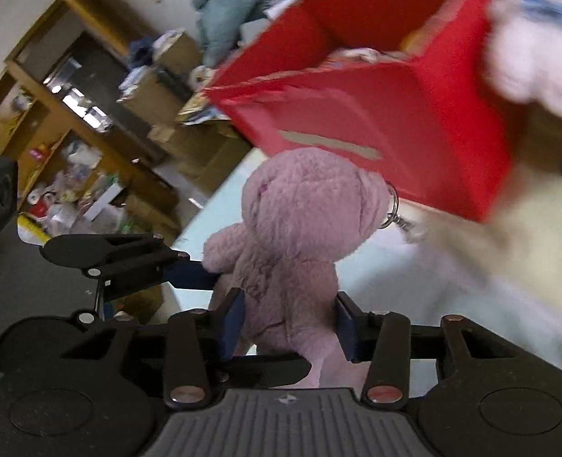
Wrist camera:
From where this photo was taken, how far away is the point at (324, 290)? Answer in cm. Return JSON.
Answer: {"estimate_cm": 12.7}
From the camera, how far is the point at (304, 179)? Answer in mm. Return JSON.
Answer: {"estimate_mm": 121}
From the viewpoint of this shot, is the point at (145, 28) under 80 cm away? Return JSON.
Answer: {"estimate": false}
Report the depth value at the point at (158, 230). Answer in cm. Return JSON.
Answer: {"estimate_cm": 250.1}
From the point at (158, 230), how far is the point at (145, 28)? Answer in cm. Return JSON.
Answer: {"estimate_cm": 152.0}
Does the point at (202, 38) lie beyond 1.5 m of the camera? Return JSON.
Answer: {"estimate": false}
